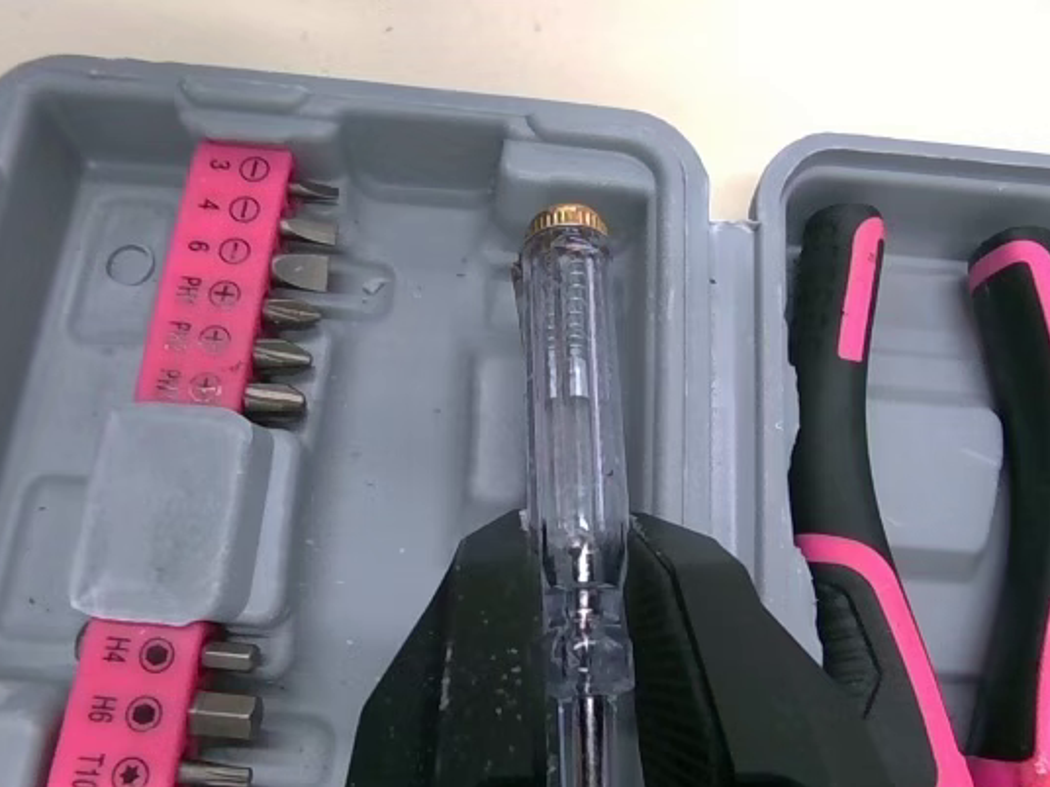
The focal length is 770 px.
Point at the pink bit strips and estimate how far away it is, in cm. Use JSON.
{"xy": [206, 273], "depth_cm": 11.7}
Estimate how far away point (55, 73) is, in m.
0.120
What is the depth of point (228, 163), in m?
0.122
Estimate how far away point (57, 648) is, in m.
0.114
